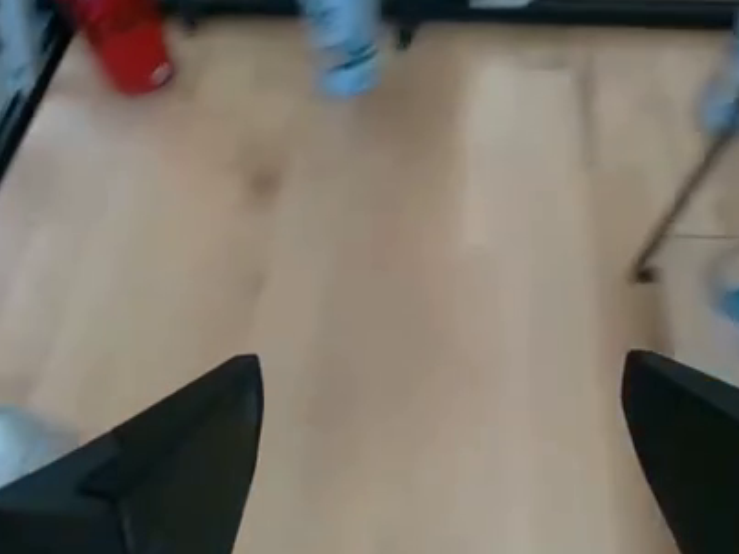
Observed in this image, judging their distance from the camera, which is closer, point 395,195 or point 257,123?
point 395,195

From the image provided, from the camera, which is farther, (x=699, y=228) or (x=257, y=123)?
(x=257, y=123)

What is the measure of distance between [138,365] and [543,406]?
269 millimetres

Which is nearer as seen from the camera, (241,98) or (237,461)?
(237,461)

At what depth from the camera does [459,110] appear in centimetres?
50.5

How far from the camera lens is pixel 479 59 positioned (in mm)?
536

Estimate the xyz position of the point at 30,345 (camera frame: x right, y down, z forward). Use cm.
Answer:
(-23.5, 4.8, 41.5)

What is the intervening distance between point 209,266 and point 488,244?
0.674 feet

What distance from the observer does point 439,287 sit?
422 millimetres

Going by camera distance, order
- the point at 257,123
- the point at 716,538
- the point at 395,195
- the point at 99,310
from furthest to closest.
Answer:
1. the point at 257,123
2. the point at 395,195
3. the point at 99,310
4. the point at 716,538

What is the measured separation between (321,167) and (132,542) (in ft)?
1.423

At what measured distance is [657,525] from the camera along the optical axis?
337mm

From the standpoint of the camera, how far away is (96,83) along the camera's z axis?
0.544 m

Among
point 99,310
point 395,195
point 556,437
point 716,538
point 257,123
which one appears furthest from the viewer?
point 257,123

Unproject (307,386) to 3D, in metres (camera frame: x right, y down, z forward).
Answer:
(-0.041, 0.071, 0.390)

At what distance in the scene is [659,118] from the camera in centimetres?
49.0

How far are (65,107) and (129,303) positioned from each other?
22.1cm

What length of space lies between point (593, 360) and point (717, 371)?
0.245 feet

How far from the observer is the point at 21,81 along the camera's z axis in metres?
0.538

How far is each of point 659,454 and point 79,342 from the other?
1.334 feet

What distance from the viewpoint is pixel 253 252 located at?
0.444m

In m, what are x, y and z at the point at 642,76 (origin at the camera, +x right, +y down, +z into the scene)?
(0.239, -0.175, 0.516)

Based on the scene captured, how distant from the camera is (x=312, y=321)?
413 mm
